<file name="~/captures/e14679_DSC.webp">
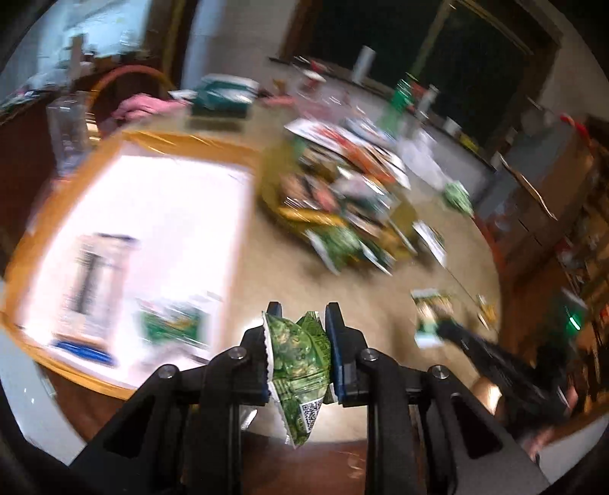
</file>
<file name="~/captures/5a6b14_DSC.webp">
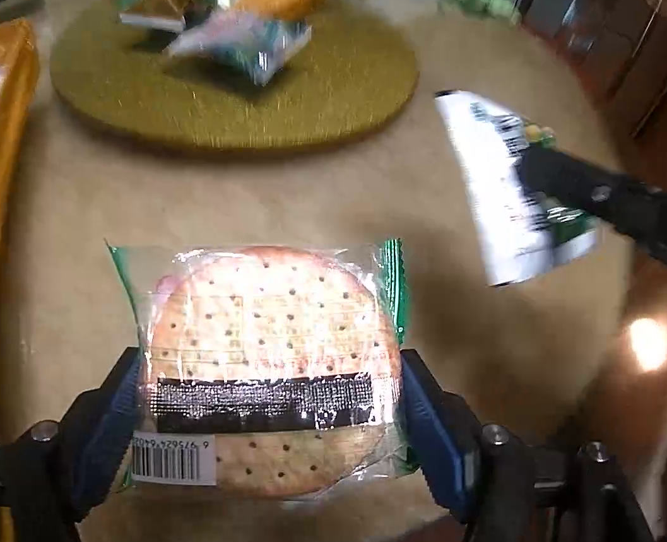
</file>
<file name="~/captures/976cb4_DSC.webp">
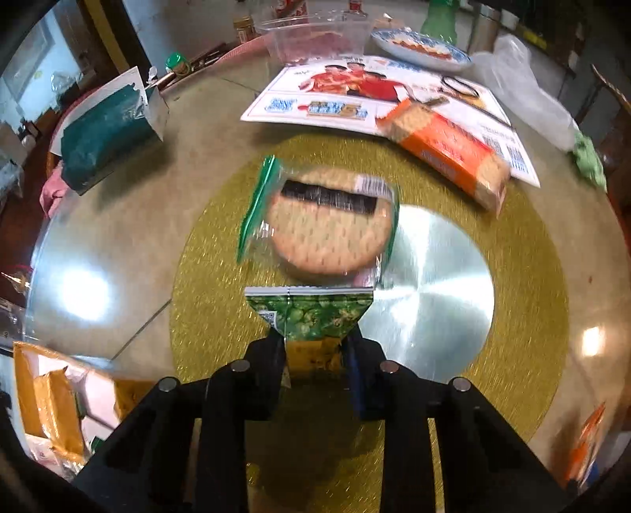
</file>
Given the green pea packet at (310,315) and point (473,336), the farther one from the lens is point (473,336).
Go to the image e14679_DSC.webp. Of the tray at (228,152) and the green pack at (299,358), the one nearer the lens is the green pack.
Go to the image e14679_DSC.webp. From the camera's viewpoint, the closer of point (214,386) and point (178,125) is point (214,386).
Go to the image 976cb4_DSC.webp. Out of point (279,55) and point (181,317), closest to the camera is point (181,317).
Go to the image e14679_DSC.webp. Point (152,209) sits 0.230 metres from the camera.
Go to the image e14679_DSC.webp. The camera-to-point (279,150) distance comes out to 0.427 metres.
